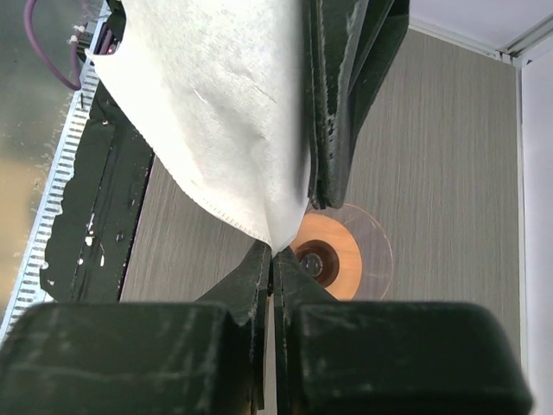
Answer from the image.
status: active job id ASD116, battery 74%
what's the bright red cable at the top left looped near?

the cable is purple, not red

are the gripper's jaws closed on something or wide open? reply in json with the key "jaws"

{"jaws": "closed on something"}

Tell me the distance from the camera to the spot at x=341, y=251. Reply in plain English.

41.0 cm from the camera.

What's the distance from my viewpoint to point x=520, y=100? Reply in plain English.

74.5 cm or so.

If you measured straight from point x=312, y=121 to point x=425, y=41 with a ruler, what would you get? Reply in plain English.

Around 74.3 cm, point to point.

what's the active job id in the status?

the active job id is ASD116.

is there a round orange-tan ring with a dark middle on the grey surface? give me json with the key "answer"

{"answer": "yes"}

